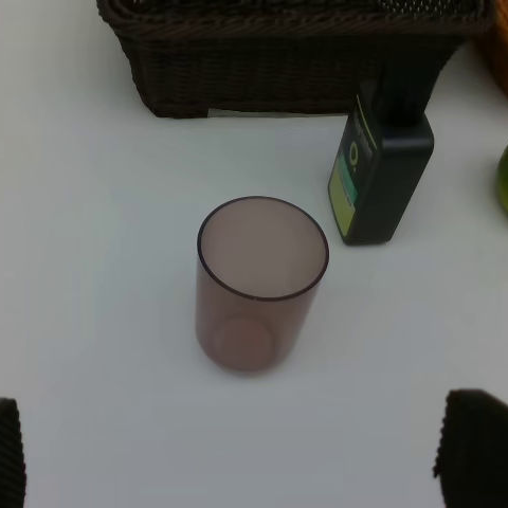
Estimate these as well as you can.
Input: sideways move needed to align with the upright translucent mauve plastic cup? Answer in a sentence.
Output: The TCP must translate sideways to align with the upright translucent mauve plastic cup, by 2 cm right.
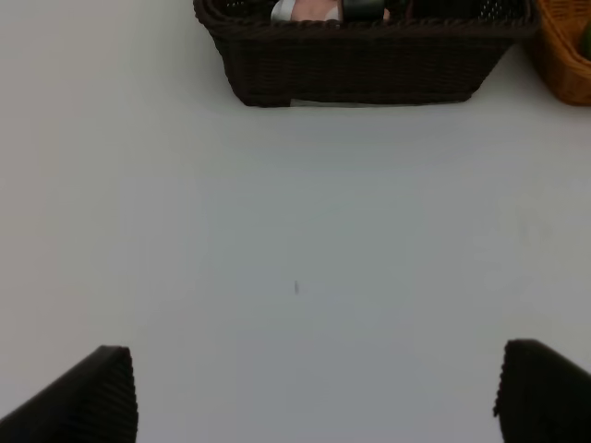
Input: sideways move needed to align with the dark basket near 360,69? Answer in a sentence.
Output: The TCP must translate sideways to align with the dark basket, by 5 cm right.
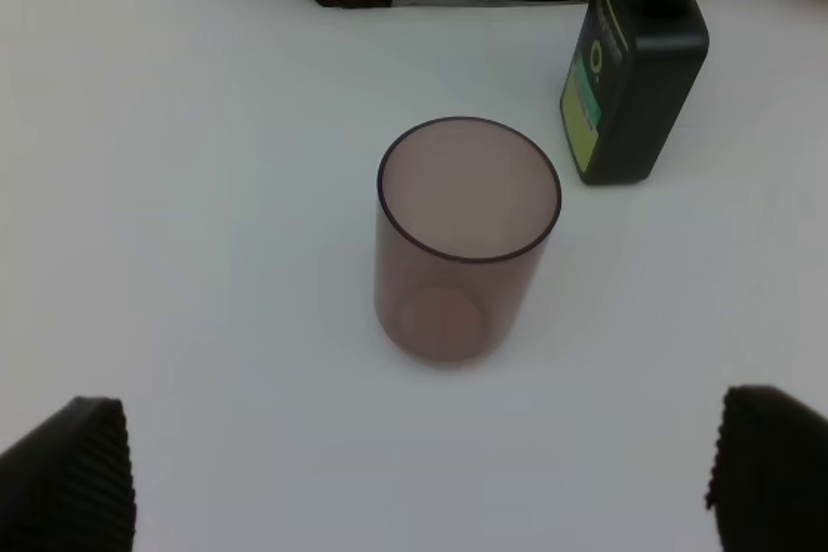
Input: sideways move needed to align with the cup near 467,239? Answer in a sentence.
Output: The TCP must translate sideways to align with the cup near 467,239, by 3 cm right.
